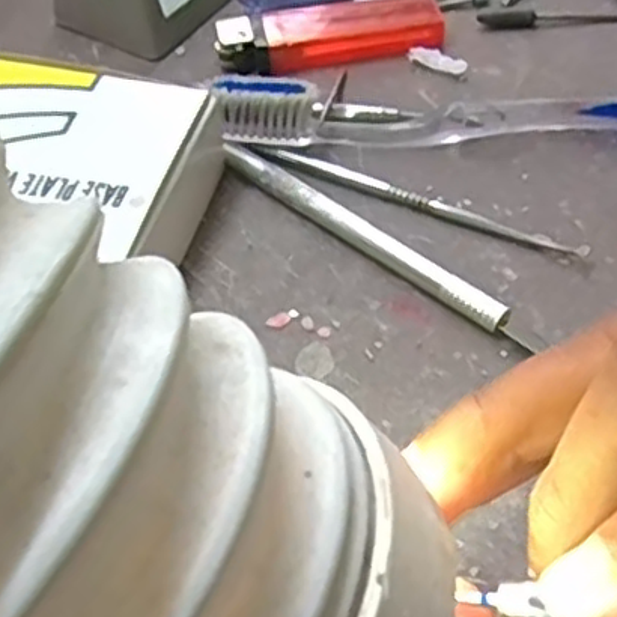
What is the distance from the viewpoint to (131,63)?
1.064ft

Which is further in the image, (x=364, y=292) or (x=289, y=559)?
(x=364, y=292)

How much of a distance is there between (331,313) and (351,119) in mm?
78

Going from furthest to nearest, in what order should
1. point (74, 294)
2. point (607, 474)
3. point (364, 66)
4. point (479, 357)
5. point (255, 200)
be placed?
point (364, 66) > point (255, 200) > point (479, 357) > point (607, 474) > point (74, 294)

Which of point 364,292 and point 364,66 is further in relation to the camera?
point 364,66

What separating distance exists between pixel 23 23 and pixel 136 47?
0.057 meters

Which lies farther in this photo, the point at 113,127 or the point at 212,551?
the point at 113,127

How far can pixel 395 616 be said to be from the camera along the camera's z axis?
0.084m

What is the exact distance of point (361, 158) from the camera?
0.933ft

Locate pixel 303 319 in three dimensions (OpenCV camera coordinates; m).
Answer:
(-0.002, 0.003, 0.244)

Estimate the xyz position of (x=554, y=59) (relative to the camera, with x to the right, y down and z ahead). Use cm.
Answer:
(8.6, -8.7, 31.3)

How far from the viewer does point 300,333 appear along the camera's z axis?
0.243 metres

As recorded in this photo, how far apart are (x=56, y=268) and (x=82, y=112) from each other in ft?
0.650

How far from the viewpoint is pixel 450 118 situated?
0.939ft

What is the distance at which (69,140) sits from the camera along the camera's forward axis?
0.814ft

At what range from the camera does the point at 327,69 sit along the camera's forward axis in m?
0.313

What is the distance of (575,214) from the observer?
0.266 meters

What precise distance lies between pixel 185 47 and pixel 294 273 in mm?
119

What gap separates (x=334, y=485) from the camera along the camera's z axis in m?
0.088

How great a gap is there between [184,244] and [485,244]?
8.9 centimetres

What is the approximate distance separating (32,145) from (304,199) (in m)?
0.081

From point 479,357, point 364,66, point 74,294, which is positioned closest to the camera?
point 74,294

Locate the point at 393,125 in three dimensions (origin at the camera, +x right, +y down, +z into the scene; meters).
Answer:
(0.028, -0.060, 0.289)
